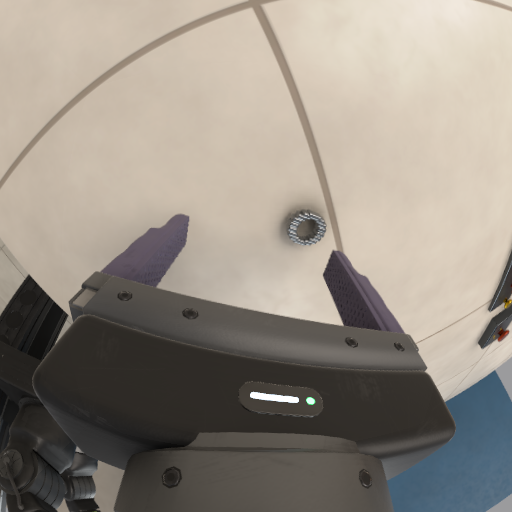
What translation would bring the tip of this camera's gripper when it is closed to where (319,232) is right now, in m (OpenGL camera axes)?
(0.059, 0.016, -0.050)

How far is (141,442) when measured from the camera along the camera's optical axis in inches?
1.33

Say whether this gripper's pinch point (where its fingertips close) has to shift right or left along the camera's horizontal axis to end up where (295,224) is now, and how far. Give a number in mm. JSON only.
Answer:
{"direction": "right", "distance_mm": 34}

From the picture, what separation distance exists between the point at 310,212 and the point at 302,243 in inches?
1.31

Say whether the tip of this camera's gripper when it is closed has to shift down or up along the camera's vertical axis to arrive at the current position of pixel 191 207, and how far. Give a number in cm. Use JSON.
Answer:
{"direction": "up", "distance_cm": 3.8}

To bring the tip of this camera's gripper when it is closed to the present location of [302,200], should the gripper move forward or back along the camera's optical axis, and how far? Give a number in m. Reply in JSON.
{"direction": "forward", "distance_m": 0.044}

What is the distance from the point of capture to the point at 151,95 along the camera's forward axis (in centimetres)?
15.9

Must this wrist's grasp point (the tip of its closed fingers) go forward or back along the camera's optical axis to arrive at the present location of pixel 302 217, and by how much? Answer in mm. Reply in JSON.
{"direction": "forward", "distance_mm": 37}

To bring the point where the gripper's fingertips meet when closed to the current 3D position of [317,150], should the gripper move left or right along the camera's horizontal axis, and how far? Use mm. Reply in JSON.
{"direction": "right", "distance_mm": 52}

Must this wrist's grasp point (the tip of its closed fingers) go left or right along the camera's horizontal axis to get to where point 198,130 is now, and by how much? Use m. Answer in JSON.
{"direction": "left", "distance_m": 0.050}

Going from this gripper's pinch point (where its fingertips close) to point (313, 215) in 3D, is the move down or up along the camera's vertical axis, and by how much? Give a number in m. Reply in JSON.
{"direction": "up", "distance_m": 0.031}

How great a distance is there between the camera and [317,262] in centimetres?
27.6

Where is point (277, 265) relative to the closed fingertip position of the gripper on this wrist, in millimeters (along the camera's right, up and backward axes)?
(21, -17, -88)

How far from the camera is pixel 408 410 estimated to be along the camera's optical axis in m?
0.047

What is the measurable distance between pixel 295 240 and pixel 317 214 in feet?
0.109

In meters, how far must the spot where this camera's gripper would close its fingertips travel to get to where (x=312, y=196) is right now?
0.083

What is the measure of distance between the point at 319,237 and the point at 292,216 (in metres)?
0.036

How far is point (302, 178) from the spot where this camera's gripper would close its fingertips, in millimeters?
81

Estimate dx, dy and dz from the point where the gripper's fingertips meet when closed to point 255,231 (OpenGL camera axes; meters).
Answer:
(-0.003, 0.017, -0.060)

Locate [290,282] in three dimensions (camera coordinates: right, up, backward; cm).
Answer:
(4.1, -3.1, -29.1)
